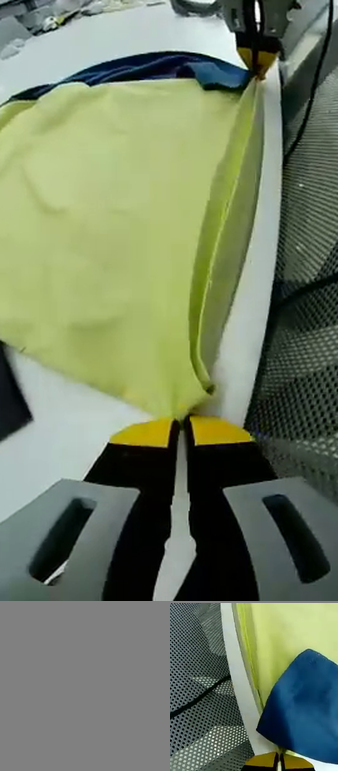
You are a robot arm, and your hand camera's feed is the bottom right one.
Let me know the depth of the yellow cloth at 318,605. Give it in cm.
around 11.1 centimeters
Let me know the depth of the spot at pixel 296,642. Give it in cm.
around 11.4 centimeters
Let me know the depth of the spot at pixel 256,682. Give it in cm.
around 12.4 centimeters
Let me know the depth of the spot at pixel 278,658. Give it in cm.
around 11.8 centimeters
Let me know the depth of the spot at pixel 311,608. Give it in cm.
around 11.3 centimeters
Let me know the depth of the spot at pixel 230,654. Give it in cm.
around 13.6 centimeters
